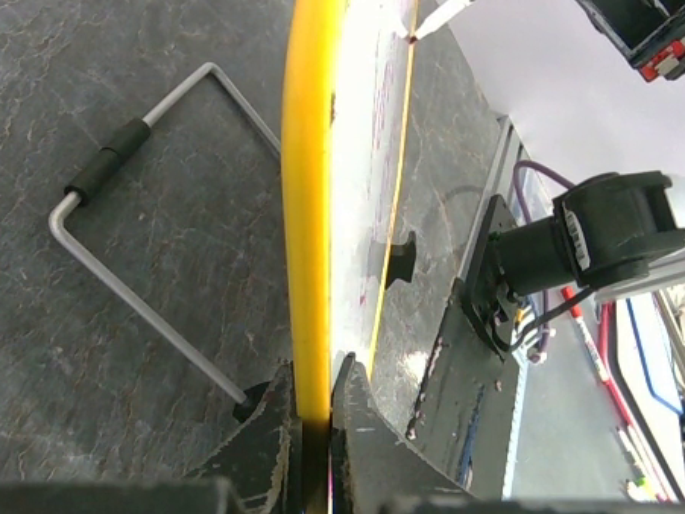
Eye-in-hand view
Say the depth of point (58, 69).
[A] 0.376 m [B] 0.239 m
B
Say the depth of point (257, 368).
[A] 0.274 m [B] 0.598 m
A
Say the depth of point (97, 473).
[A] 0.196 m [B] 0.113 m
A
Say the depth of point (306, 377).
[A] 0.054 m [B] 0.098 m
B
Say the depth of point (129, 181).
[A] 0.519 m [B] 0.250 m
B
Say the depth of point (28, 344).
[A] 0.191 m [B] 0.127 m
A
